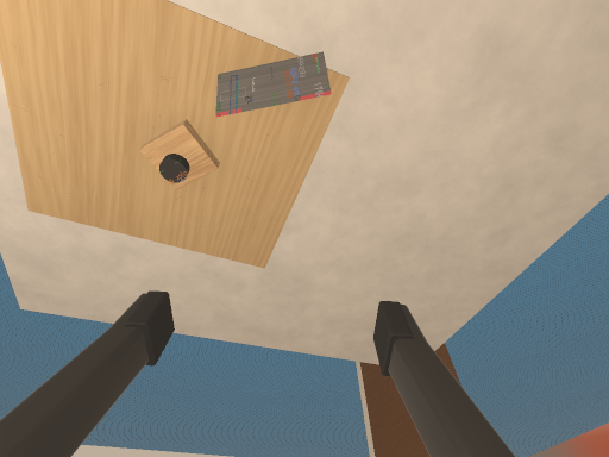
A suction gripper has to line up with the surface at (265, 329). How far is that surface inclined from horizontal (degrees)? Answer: 0
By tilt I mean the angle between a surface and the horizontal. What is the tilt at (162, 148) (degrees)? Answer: 1
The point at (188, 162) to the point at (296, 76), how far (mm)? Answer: 185
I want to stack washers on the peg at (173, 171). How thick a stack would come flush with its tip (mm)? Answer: 15
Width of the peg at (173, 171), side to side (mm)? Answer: 35
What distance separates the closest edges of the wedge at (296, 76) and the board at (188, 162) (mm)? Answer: 61
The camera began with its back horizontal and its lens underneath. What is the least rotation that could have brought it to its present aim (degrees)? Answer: 40
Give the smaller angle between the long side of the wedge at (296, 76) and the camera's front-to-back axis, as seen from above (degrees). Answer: 81
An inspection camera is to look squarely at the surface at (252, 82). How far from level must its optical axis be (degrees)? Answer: 22
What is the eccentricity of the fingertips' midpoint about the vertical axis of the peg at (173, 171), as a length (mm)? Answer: 189
